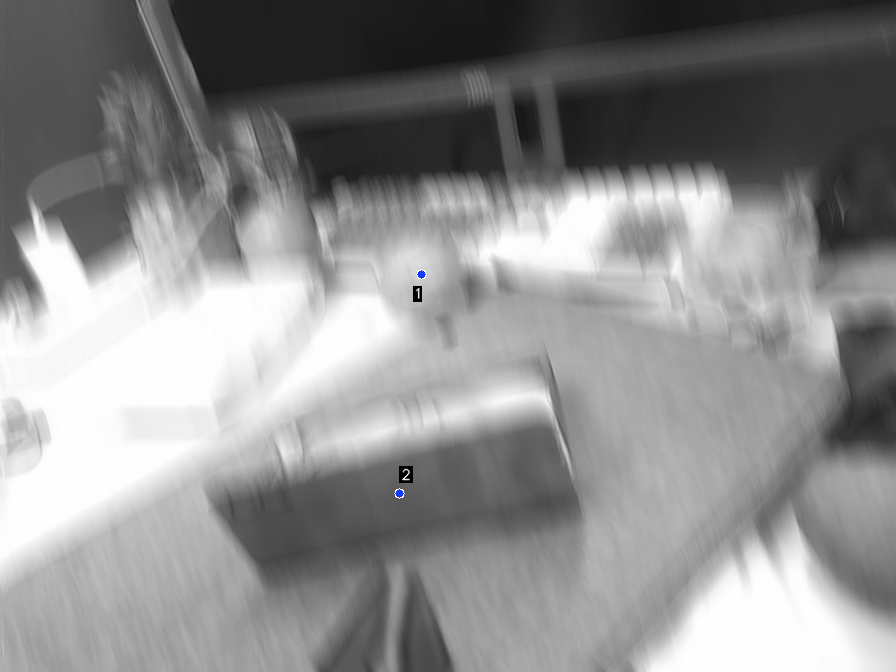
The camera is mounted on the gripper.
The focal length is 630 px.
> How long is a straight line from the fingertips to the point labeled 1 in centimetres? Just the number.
43.1
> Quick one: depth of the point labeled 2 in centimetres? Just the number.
28.2
